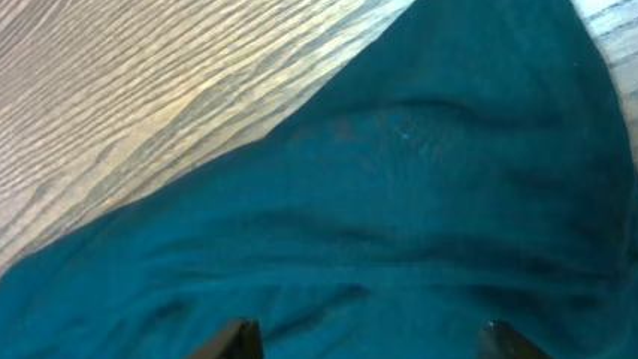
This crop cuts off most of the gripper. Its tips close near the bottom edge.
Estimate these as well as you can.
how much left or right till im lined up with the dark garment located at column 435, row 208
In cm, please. 2.9 to the right
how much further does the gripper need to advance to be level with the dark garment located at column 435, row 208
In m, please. 0.110
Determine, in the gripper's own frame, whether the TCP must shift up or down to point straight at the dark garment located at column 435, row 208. down
